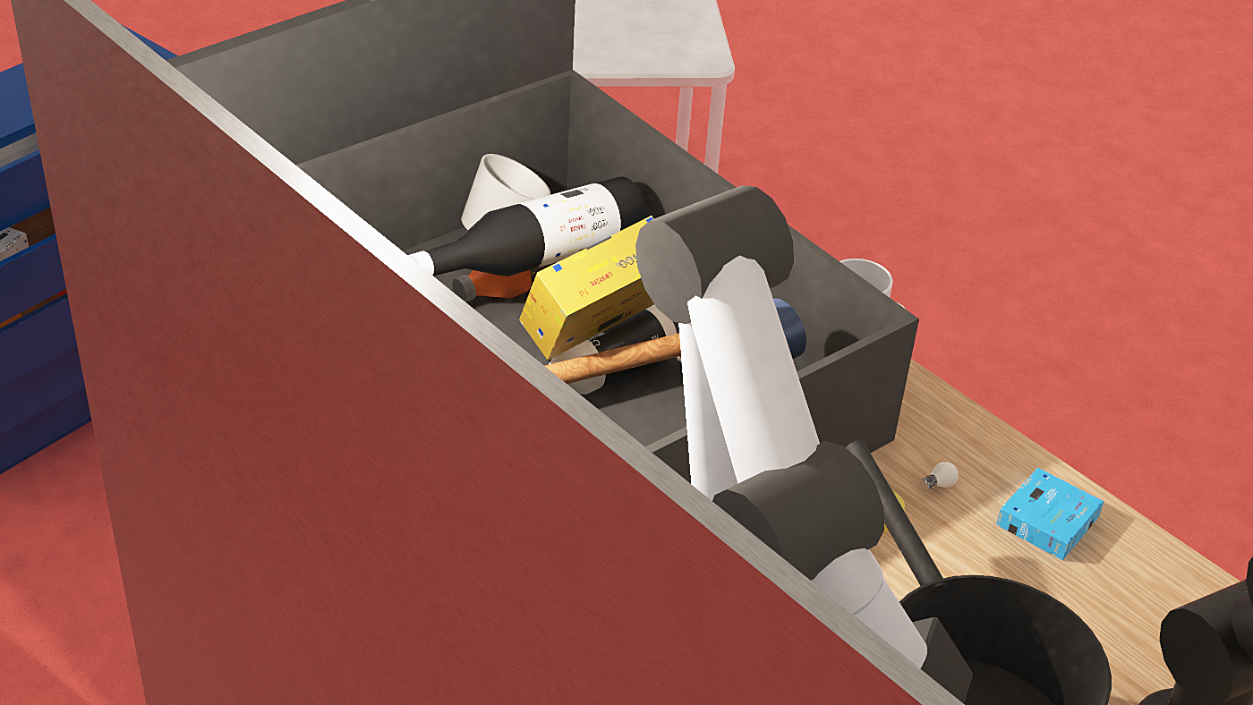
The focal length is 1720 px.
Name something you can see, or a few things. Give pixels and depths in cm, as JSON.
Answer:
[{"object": "box", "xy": [1050, 513], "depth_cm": 177.7}, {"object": "bulb", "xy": [940, 477], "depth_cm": 181.7}]

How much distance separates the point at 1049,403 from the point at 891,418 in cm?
153.2

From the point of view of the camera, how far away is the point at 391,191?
203.8 centimetres

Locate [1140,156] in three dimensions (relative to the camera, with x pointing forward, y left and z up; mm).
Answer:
(4001, -1194, 456)

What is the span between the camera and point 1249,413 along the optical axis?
3306mm

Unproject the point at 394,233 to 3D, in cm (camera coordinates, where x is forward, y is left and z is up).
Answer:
(207.9, 28.0, 14.3)

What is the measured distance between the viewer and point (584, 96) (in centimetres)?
211.5

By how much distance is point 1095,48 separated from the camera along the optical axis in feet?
14.386

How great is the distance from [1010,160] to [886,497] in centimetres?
248.3

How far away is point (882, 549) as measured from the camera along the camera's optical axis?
175.9cm

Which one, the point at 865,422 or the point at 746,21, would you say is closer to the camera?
the point at 865,422

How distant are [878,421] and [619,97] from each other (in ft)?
7.718

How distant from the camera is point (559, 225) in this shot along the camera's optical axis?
194.1cm

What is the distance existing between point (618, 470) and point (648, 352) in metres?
0.700

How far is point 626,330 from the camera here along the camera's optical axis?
6.265 ft

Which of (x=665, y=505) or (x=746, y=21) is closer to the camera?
(x=665, y=505)

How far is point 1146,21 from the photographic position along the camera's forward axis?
451.2 centimetres
